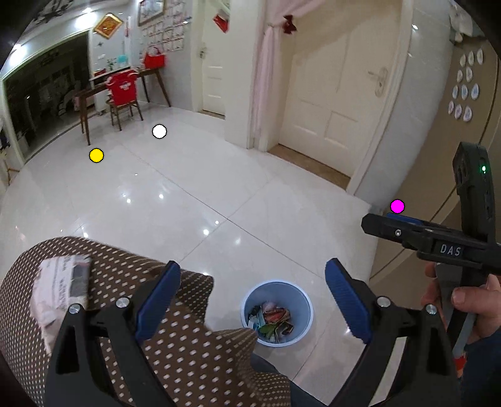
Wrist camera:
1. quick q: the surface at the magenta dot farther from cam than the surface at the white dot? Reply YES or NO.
NO
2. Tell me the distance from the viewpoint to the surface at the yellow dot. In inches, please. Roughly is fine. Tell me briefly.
That's 64 inches.
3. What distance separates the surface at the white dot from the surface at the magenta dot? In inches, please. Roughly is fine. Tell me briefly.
Estimated: 97 inches.
